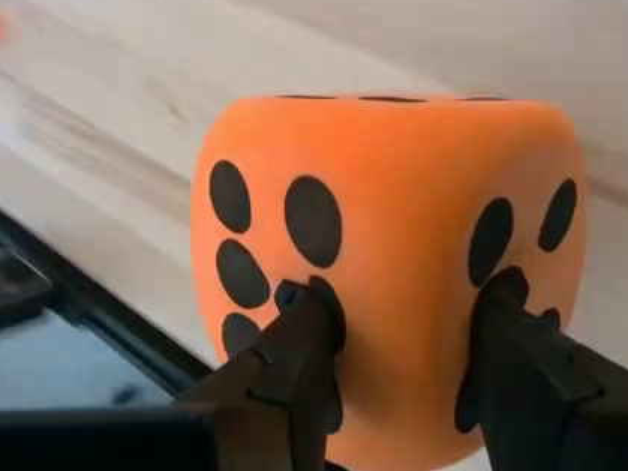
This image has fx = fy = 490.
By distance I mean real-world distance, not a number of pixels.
The Euclidean distance from pixel (x=490, y=140) to pixel (x=261, y=369) measures 6 cm.
From the viewpoint of this photo, pixel (x=164, y=146) is 27 cm away.
The distance of pixel (x=129, y=50) from pixel (x=50, y=80) is about 7 cm.
The estimated depth of pixel (x=129, y=50) from the camera is 28 cm.
The real-world distance between pixel (x=164, y=146) and pixel (x=576, y=243) is approximately 22 cm.
Relative to the camera, pixel (x=490, y=140) sits at a depth of 9 cm.
Of pixel (x=576, y=243) and pixel (x=549, y=83), nearest the camera position is pixel (x=576, y=243).
The distance between the lens and pixel (x=261, y=369) is 7 cm.
